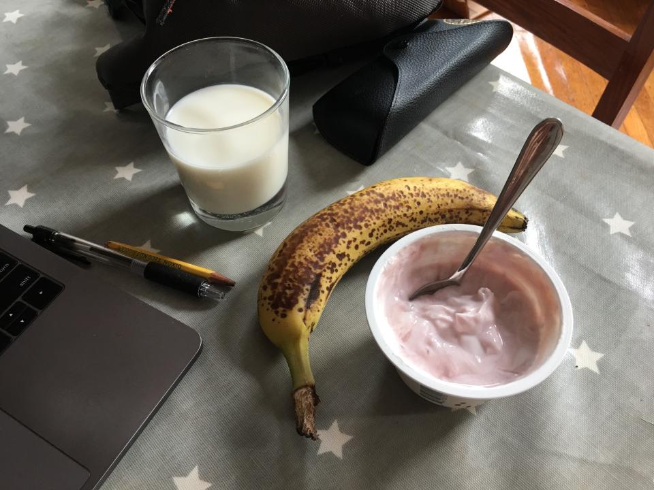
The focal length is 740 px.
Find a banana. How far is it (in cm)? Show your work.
Position in the image: (341, 250)
Endpoints: (268, 336), (449, 179)
Apparent span = √((449 - 268)² + (336 - 179)²) = 240 px
Real span ≈ 12.6 cm
Distance = focal length × real span / apparent span = 740 × 12.6 / 240 = 38.9 cm
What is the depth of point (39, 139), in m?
0.470
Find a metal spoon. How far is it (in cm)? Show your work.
Position in the image: (508, 194)
Endpoints: (411, 300), (558, 120)
Apparent span = √((558 - 411)² + (300 - 120)²) = 232 px
Real span ≈ 10.4 cm
Distance = focal length × real span / apparent span = 740 × 10.4 / 232 = 33.2 cm
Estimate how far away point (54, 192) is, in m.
0.441
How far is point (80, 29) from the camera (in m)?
0.539
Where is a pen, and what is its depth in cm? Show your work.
Position in the image: (125, 263)
Endpoints: (23, 227), (223, 295)
Apparent span = √((223 - 23)² + (295 - 227)²) = 211 px
Real span ≈ 11.5 cm
Distance = focal length × real span / apparent span = 740 × 11.5 / 211 = 40.3 cm
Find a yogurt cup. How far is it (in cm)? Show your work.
Position in the image: (452, 388)
Endpoints: (366, 312), (566, 351)
Apparent span = √((566 - 366)² + (351 - 312)²) = 204 px
Real span ≈ 9.0 cm
Distance = focal length × real span / apparent span = 740 × 9.0 / 204 = 32.6 cm
